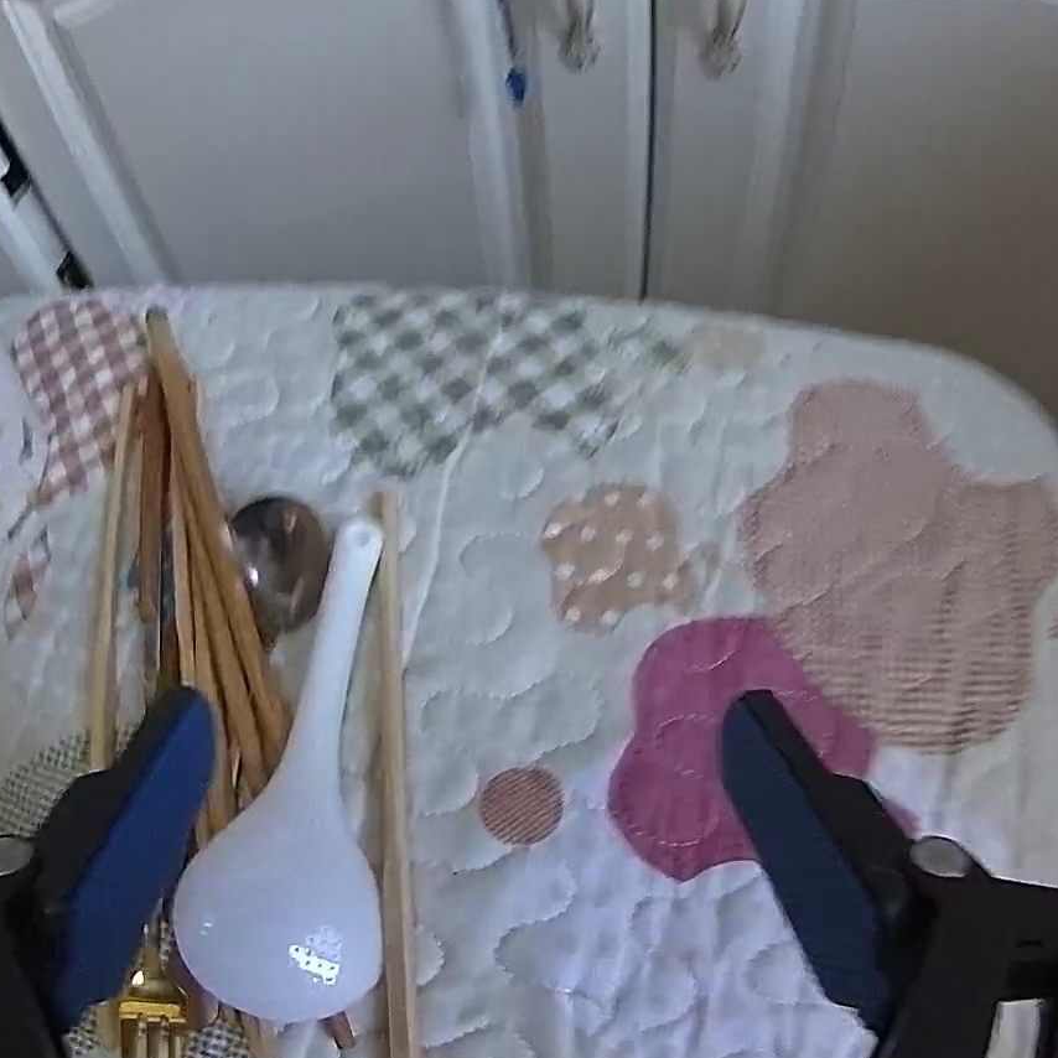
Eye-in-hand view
the metal spoon near (276,534) est. width = 2.7 centimeters
depth at the white ceramic spoon near (276,913) = 15.9 centimeters
closer to camera (the gold fork vs the metal spoon near (276,534)) = the gold fork
est. length of the metal spoon near (276,534) = 4.0 centimeters
